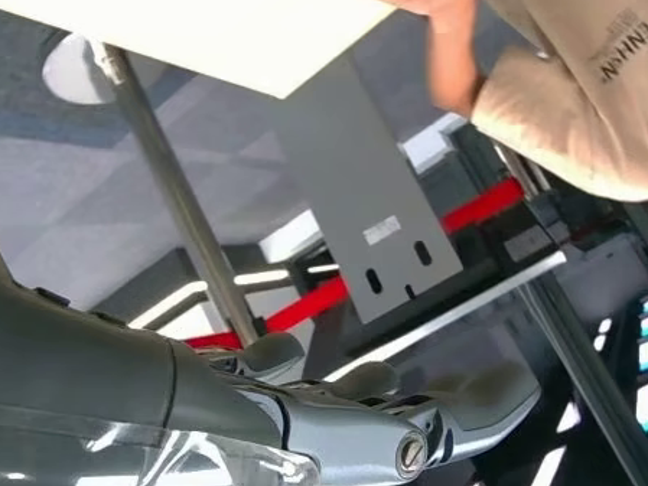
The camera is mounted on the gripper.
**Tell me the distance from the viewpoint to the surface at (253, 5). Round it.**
approx. 53 cm

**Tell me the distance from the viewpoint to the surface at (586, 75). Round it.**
approx. 79 cm

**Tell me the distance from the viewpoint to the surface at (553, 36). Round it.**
approx. 82 cm

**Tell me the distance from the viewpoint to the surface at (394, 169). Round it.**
approx. 114 cm

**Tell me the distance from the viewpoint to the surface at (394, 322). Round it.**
approx. 109 cm

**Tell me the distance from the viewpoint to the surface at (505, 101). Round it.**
approx. 77 cm

